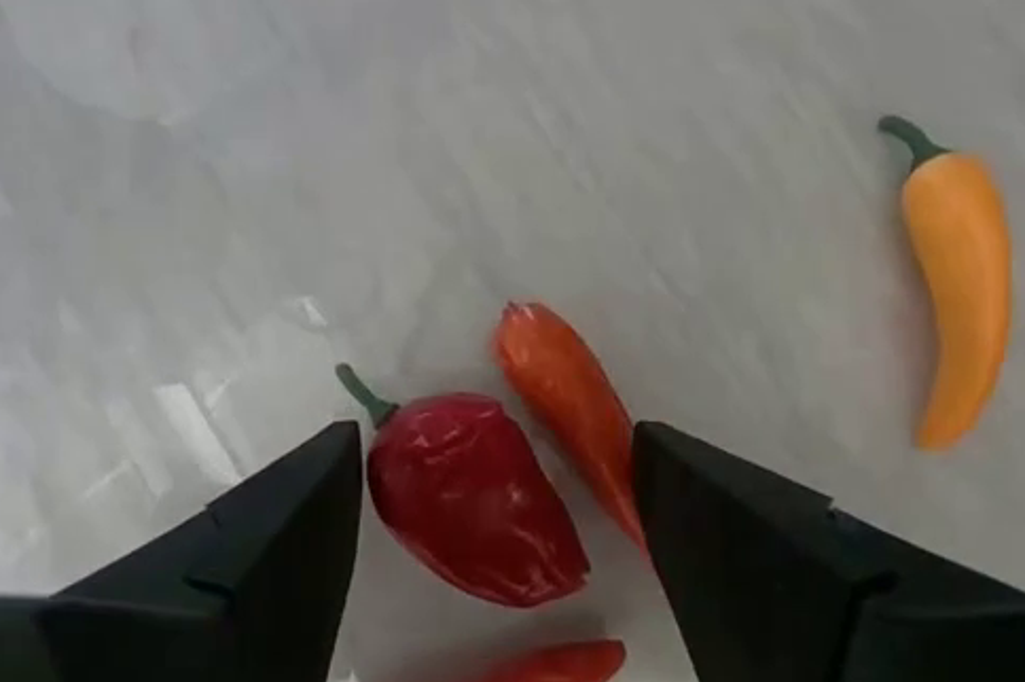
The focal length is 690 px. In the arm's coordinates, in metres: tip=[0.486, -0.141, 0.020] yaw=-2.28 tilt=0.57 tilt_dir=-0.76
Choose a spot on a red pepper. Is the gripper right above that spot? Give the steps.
Red pepper: pixel (475, 498)
Spot straight below the gripper: (505, 463)
Offset right in the image ≈ -0.006 m
Offset up in the image ≈ -0.005 m
Image right, in the arm's axes = (cos(yaw), sin(yaw)) = (cos(-2.28), sin(-2.28)) = (-0.651, -0.759)
Image up, in the arm's axes = (-sin(yaw), cos(yaw)) = (0.759, -0.651)
Move = offset right × image right + offset up × image up = -0.006 × (-0.651, -0.759) + (-0.005) × (0.759, -0.651) = (0.000, 0.008) m
Target = tip + move = (0.486, -0.141) + (0.000, 0.008) = (0.486, -0.133) m
Distance to move = √(0.000² + 0.008²) = 0.008 m
Lined up (within 0.02 m)? 0.008 < 0.02, so yes
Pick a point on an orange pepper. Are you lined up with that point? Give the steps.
Orange pepper: pixel (574, 405)
Spot straight below the gripper: (505, 463)
Offset right in the image ≈ 0.011 m
Offset up in the image ≈ 0.009 m
Image right, in the arm's axes = (cos(yaw), sin(yaw)) = (cos(-2.28), sin(-2.28)) = (-0.651, -0.759)
Image up, in the arm's axes = (-sin(yaw), cos(yaw)) = (0.759, -0.651)
Move = offset right × image right + offset up × image up = 0.011 × (-0.651, -0.759) + 0.009 × (0.759, -0.651) = (0.000, -0.014) m
Target = tip + move = (0.486, -0.141) + (0.000, -0.014) = (0.486, -0.155) m
Distance to move = √(0.000² + (-0.014)²) = 0.014 m
Lined up (within 0.02 m)? 0.014 < 0.02, so yes
